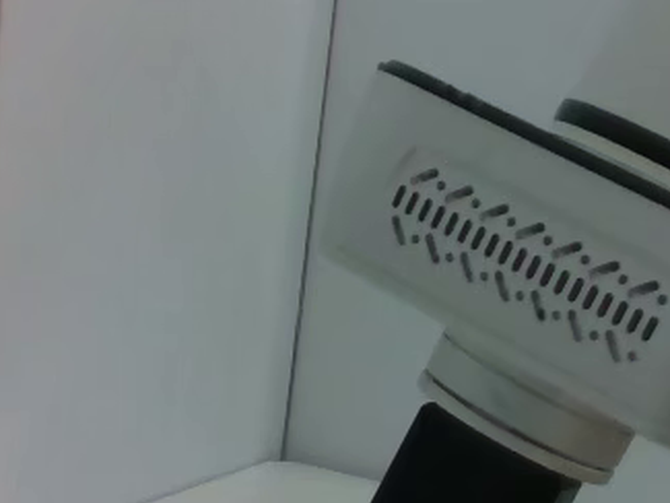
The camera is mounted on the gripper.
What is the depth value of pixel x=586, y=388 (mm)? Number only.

275

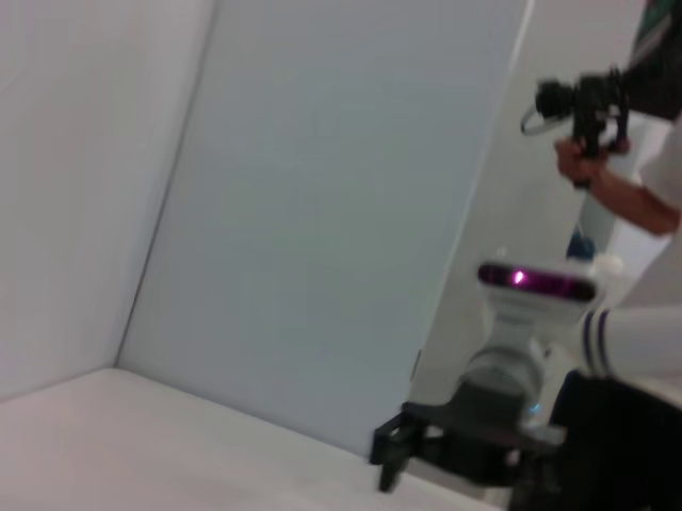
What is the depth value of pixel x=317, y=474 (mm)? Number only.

752

